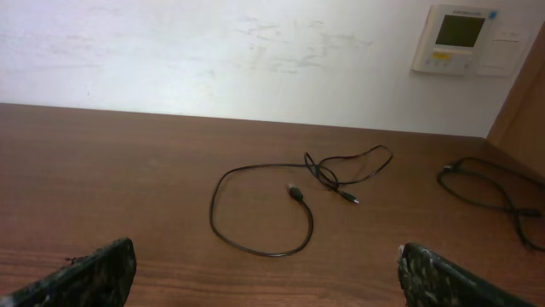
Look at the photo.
the small plug at pixel 294,191 lateral side relative to the gripper	right
lens-to-small plug at pixel 294,191 distance (meters)	0.400
